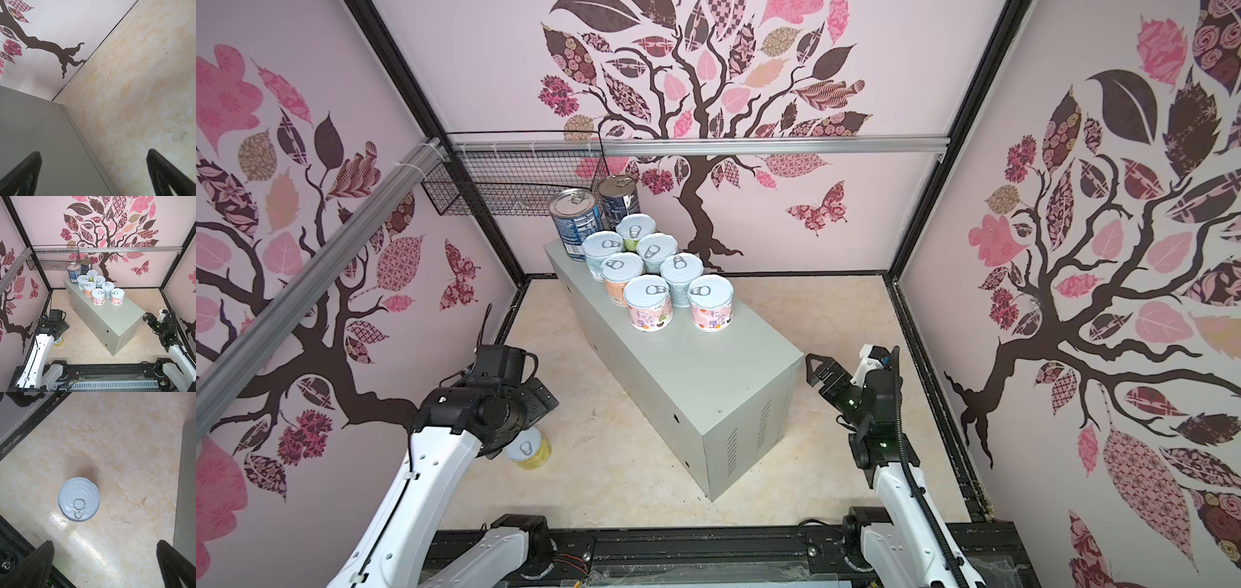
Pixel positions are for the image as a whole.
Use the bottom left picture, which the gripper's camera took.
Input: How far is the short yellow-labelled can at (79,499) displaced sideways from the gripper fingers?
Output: left by 4.2 centimetres
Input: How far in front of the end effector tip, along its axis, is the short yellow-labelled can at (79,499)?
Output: approximately 10.3 centimetres
